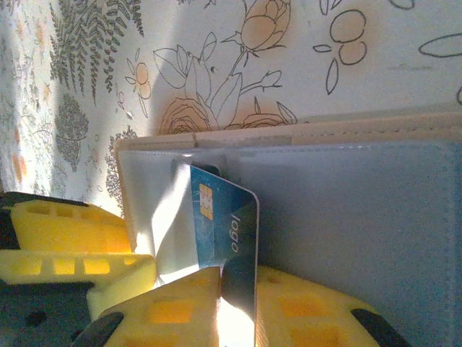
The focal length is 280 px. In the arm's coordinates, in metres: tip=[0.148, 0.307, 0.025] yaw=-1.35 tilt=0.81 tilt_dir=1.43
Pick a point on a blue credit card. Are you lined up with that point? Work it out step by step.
Blue credit card: at (225, 207)
Spot straight below the gripper: (236, 280)
Error right in the image ≈ 0.001 m
Error up in the image ≈ 0.026 m
Image right, in the arm's axes = (cos(yaw), sin(yaw)) = (cos(-1.35), sin(-1.35)) = (0.219, -0.976)
Image up, in the arm's axes = (-sin(yaw), cos(yaw)) = (0.976, 0.219)
Move = error right × image right + error up × image up = 0.001 × (0.219, -0.976) + 0.026 × (0.976, 0.219) = (0.026, 0.005) m
Target = tip + move = (0.148, 0.307) + (0.026, 0.005) = (0.174, 0.312) m
Distance to move = √(0.026² + 0.005²) = 0.026 m
Lined up (within 0.02 m)? 0.026 ≥ 0.02, so no
